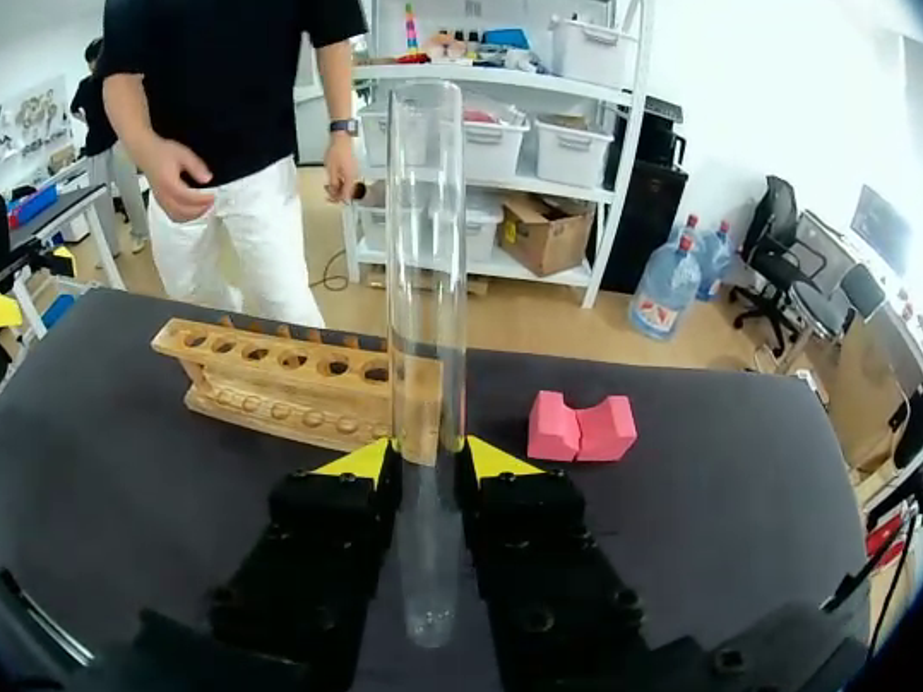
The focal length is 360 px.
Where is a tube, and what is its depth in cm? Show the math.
Location: (428, 286)
Endpoints: (391, 364), (464, 364)
Apparent size = 464 - 391 = 73 px
Real size ~ 2.0 cm
Distance = focal length * real size / apparent size = 360 * 2.0 / 73 = 9.9 cm
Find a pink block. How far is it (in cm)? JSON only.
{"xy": [607, 425], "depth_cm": 25.1}
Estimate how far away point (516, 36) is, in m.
1.189
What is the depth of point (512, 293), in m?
1.701
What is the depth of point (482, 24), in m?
1.304
